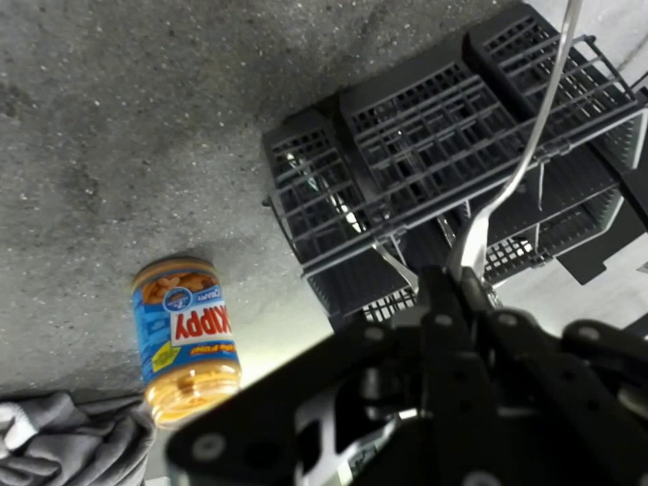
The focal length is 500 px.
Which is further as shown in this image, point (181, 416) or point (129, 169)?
point (181, 416)

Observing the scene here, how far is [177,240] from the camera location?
413mm

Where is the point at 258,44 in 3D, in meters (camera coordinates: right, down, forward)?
(-0.038, -0.117, 0.294)

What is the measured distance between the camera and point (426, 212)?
27.8 centimetres

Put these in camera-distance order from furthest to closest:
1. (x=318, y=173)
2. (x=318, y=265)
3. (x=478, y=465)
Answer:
(x=318, y=173) > (x=318, y=265) > (x=478, y=465)

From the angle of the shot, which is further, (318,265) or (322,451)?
(318,265)

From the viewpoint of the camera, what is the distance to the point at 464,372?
0.096m

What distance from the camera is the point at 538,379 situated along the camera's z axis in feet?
0.310

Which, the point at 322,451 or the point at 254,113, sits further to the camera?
the point at 254,113

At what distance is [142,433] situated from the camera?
63.0cm

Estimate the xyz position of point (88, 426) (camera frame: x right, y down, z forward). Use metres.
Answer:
(-0.271, 0.212, 0.588)

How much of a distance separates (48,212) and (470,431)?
13.50 inches

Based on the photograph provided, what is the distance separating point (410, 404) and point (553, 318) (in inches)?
39.14

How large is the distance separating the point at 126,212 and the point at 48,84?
114 millimetres

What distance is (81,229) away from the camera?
36.8 cm

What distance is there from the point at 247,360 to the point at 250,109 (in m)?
0.413

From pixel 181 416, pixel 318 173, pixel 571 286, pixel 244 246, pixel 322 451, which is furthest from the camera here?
pixel 571 286

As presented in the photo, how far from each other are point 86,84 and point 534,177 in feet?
0.893

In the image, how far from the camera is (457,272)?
157mm

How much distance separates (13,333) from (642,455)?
0.489m

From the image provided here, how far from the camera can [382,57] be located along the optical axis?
1.087 ft

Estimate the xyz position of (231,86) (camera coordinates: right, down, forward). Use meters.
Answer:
(-0.057, -0.097, 0.311)

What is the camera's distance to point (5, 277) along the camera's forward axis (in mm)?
383
